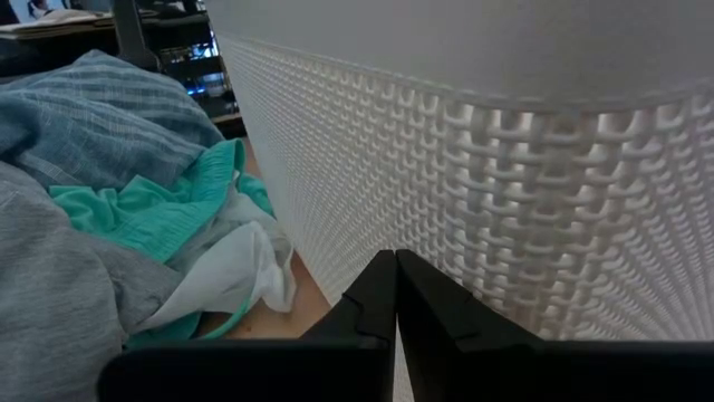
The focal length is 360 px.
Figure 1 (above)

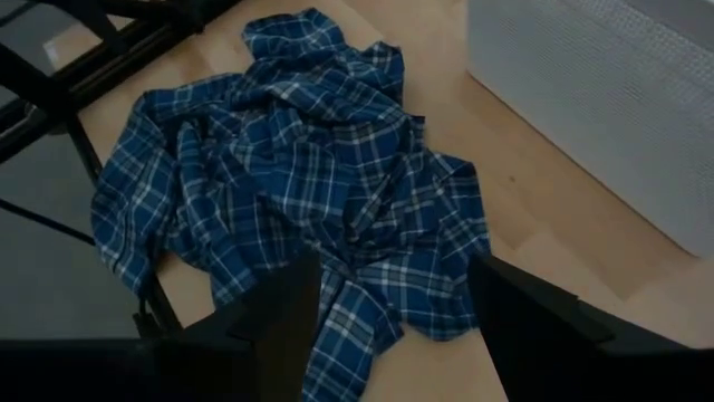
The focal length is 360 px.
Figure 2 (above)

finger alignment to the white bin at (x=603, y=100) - Right by 20 centimetres; up by 3 centimetres.
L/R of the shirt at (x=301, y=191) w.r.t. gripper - Left.
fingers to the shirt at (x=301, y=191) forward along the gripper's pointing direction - 22 centimetres.
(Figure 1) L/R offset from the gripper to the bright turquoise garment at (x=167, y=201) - Left by 18 centimetres.
